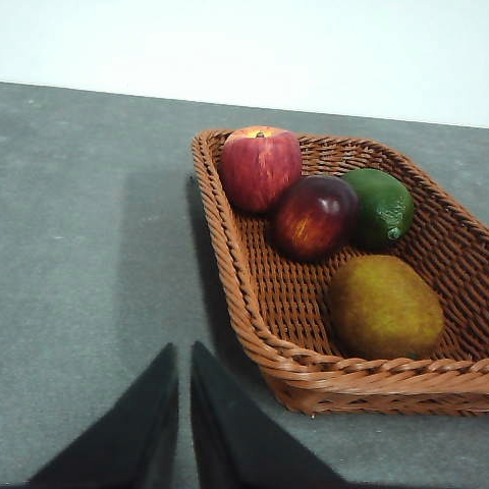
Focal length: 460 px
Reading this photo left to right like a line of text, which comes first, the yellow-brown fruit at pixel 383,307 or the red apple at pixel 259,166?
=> the red apple
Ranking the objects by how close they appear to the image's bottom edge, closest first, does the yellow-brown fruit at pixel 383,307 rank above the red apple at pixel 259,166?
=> yes
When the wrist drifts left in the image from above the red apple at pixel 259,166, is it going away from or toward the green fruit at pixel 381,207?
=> away from
